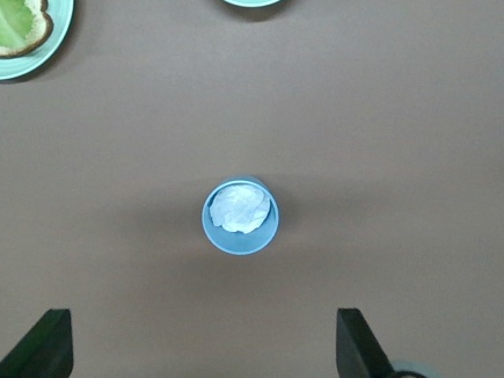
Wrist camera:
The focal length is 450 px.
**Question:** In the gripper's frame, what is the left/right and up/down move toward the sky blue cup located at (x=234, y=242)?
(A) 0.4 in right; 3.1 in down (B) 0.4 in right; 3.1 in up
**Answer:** (A)

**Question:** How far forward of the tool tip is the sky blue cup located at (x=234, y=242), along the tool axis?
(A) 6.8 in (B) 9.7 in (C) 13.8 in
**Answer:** (C)

